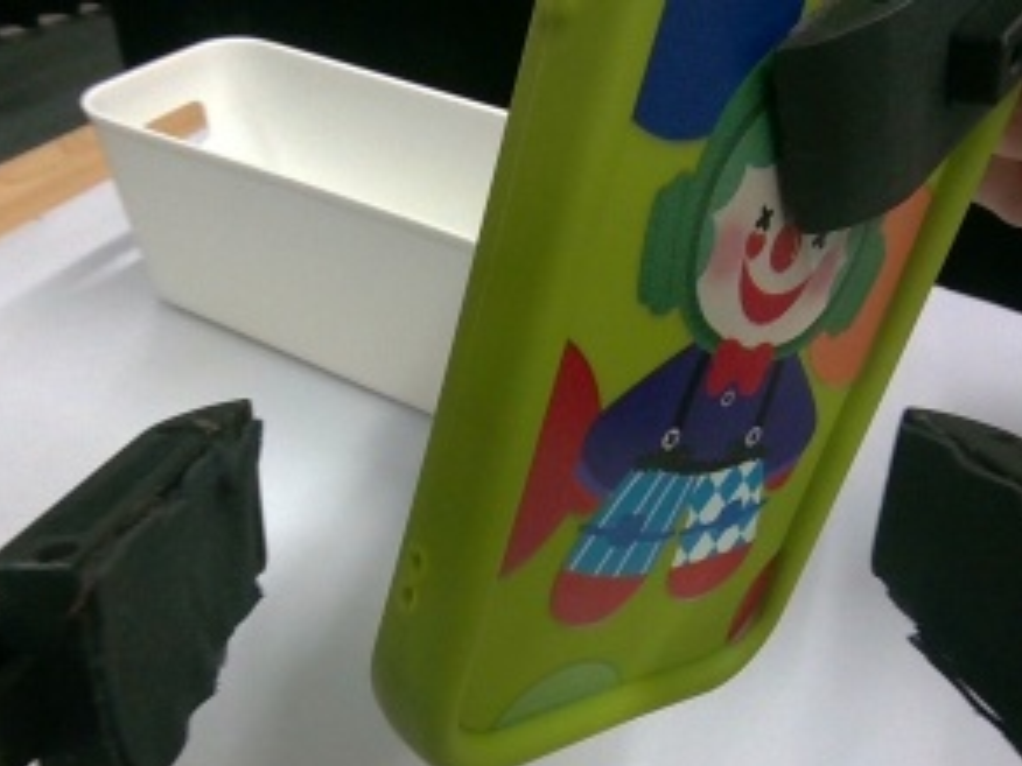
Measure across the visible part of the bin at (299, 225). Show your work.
Real size ≈ 12.7 cm
Opposite edges: (235, 331), (314, 59)
Apparent size = √((314 - 235)² + (331 - 59)²) = 283 px
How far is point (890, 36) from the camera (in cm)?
6.4
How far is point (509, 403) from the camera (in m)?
0.07
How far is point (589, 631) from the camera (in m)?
0.09
